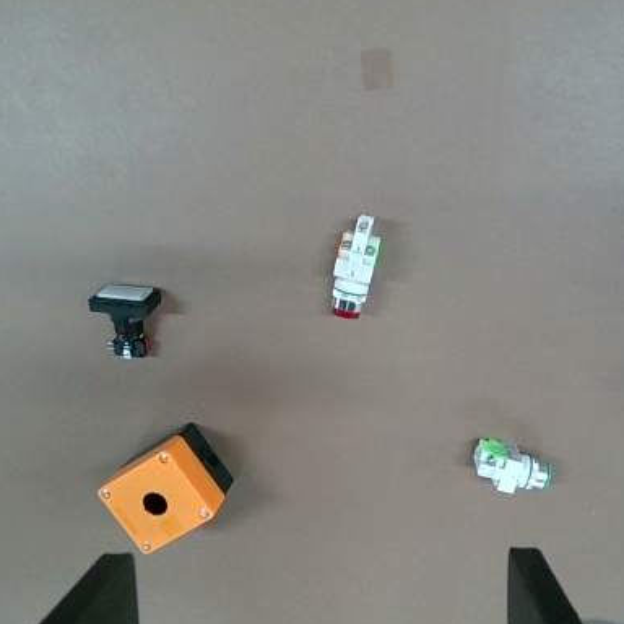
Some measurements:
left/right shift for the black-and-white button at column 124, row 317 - 7 inches left.
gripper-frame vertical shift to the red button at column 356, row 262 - 3 inches up.
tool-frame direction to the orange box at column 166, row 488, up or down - Down.
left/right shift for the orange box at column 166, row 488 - 6 inches left.
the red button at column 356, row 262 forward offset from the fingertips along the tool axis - 13 inches.
